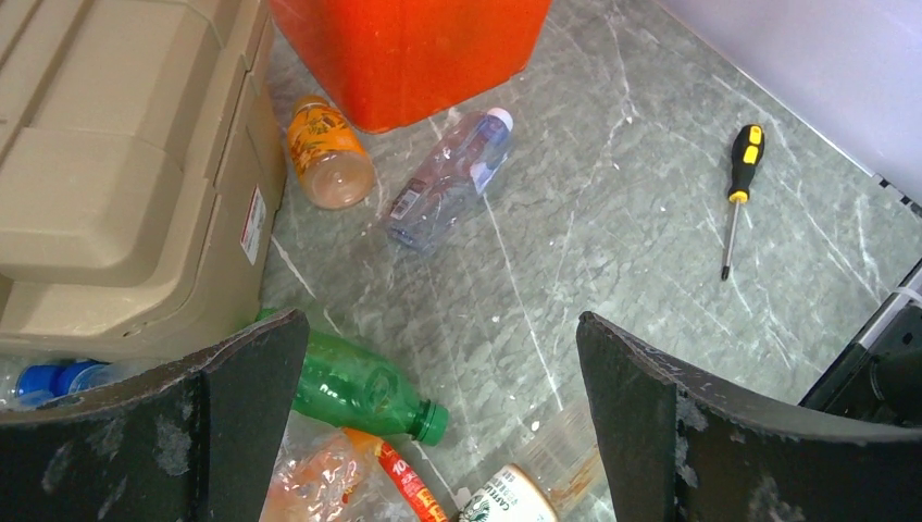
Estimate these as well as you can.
If sunlight bounced off a mirror at the green bottle at (357, 394) and landed on the blue cap at (69, 375), which way in the frame would the reflected light travel, right or left? Answer: left
If x-coordinates increased from the right edge toward the left edge, would the blue cap at (69, 375) have a lower x-coordinate than the green bottle at (357, 394)? Answer: no
